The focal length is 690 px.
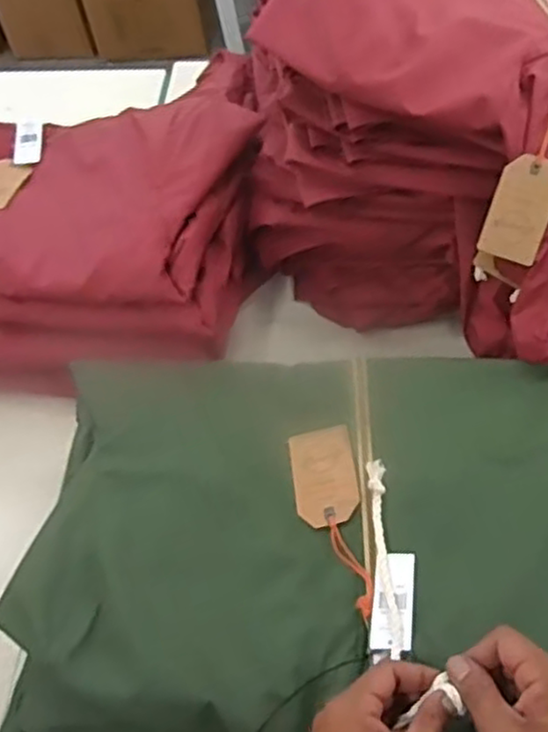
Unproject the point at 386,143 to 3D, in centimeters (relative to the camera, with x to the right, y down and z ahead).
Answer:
(12.0, -22.8, 72.5)

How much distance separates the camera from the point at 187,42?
8.271 feet

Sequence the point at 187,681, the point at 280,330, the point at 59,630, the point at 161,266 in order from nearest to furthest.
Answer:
the point at 187,681 < the point at 59,630 < the point at 161,266 < the point at 280,330

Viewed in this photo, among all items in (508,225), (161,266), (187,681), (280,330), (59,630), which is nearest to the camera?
(187,681)

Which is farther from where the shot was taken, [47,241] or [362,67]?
[47,241]

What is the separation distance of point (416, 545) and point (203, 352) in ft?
1.121

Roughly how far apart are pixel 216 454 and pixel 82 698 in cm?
22.8

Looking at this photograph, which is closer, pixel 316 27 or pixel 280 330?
pixel 316 27

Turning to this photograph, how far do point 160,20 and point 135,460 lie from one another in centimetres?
223.2

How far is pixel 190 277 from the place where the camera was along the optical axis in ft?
2.544

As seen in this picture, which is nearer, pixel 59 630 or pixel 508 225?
pixel 59 630

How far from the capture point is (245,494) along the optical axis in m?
0.630

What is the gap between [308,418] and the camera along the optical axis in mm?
680

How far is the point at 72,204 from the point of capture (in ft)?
2.752

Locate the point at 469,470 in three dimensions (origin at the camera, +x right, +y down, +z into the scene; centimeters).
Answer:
(18.0, 9.7, 61.0)

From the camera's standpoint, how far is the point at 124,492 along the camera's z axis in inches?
24.67

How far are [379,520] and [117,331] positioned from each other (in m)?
0.383

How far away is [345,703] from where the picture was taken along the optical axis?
1.344ft

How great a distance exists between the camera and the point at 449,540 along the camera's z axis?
57.3 centimetres

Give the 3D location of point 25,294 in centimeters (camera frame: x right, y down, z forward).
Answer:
(-26.5, -7.4, 80.8)

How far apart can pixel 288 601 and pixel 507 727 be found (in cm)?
21.5

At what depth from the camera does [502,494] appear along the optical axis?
1.922ft

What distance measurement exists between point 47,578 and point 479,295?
520 millimetres
